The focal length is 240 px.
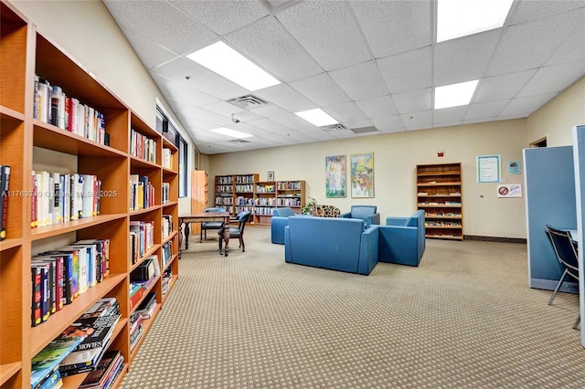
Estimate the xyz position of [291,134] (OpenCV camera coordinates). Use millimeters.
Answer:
(-38, -1646, 6695)

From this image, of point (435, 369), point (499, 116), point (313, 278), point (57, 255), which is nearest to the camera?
point (57, 255)

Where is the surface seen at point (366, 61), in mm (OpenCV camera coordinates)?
(909, -1622, 2971)

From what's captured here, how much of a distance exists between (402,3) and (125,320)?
3.20 meters

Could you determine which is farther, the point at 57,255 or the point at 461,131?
the point at 461,131

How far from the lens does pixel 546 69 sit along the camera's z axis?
3.17 meters

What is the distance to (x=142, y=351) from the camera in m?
1.79

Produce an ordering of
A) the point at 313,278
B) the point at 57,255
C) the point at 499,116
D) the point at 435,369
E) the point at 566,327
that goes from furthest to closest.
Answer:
1. the point at 499,116
2. the point at 313,278
3. the point at 566,327
4. the point at 435,369
5. the point at 57,255

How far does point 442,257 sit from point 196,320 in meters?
4.08

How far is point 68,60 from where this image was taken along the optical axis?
3.56 ft

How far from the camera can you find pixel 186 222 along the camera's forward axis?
4.35 meters

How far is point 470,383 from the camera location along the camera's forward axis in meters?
1.47

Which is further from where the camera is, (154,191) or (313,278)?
(313,278)

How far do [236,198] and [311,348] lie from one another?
7599mm

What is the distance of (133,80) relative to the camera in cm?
276

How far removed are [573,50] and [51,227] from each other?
4844 mm

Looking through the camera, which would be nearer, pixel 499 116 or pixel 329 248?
pixel 329 248

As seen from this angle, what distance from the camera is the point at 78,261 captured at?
128 centimetres

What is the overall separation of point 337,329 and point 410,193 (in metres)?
5.28

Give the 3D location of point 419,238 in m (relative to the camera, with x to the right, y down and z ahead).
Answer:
(2.01, 0.70, 3.86)

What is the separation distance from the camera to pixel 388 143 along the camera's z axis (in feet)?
21.8

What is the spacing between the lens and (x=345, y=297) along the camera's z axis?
269 centimetres

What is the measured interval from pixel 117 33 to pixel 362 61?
2.60 m
